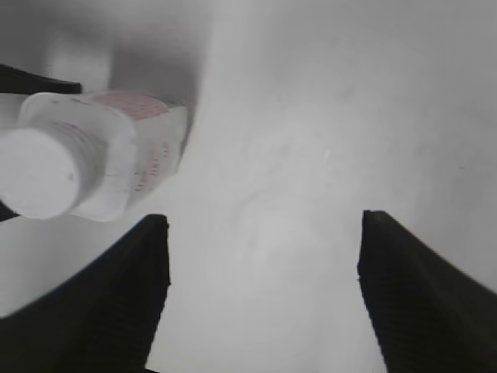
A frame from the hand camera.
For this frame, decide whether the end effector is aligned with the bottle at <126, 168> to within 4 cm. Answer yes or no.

No

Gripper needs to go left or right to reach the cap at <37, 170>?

left

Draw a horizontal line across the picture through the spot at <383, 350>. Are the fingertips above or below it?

Above

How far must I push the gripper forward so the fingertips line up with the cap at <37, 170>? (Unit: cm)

5

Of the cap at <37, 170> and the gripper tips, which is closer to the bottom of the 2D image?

The gripper tips

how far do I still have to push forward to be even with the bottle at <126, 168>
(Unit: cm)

8

